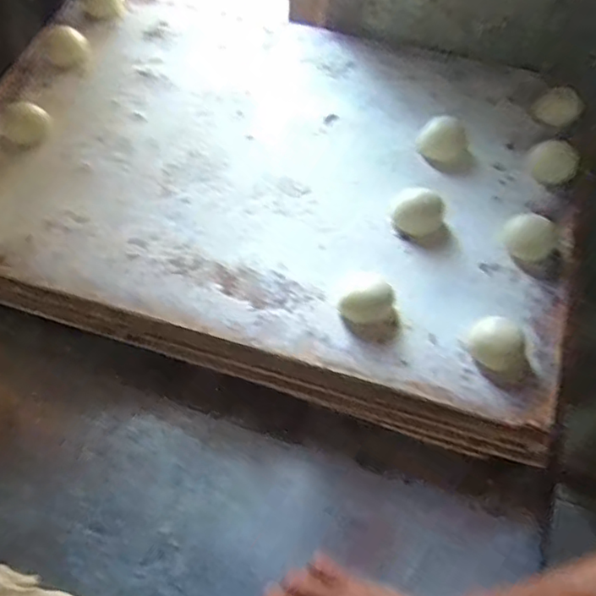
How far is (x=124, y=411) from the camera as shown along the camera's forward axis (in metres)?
0.509

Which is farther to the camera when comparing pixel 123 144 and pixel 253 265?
pixel 123 144

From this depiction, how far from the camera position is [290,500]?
0.480m

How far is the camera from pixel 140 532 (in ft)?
1.508

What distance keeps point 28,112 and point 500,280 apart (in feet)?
1.620

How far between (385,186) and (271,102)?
0.534 feet

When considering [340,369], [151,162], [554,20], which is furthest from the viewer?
[554,20]

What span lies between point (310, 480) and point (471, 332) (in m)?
0.175

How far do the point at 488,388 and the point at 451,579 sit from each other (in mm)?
146

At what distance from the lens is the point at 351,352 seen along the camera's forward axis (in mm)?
494

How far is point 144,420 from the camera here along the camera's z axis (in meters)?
0.504

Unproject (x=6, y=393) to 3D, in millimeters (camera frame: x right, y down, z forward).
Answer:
(-256, 84, 517)

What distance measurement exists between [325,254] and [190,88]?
0.271 meters

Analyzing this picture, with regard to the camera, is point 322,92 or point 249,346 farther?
point 322,92

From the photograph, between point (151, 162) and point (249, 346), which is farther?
point (151, 162)

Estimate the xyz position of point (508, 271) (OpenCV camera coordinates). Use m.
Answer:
(0.181, -0.022, 0.548)

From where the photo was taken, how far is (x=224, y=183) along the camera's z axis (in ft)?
1.958

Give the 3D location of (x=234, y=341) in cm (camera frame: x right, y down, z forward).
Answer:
(-5.2, 3.5, 49.6)

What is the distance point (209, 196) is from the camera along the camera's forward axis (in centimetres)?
58.6

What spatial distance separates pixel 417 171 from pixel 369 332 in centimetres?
19.2

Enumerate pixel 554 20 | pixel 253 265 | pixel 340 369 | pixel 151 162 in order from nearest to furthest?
1. pixel 340 369
2. pixel 253 265
3. pixel 151 162
4. pixel 554 20

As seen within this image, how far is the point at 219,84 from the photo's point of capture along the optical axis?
0.681m

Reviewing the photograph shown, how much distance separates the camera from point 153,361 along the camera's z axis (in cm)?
53.2
